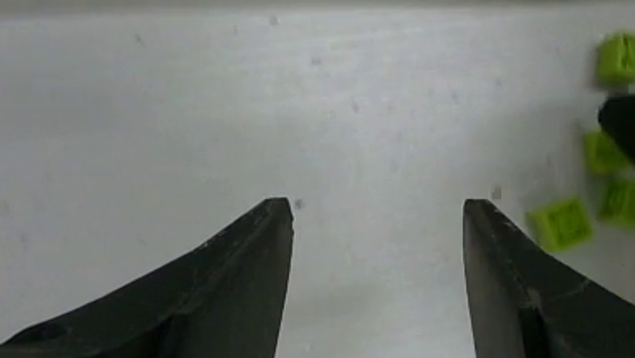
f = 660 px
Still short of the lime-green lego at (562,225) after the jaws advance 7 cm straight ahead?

no

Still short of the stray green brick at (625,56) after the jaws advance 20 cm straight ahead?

no

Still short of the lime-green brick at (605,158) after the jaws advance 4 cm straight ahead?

yes

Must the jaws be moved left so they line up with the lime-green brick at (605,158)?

no

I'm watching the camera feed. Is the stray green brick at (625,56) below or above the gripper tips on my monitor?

above

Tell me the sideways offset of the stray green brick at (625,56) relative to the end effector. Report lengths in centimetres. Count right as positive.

8.6

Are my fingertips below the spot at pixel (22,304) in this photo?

no

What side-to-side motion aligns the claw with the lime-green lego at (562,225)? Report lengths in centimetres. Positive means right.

5.8

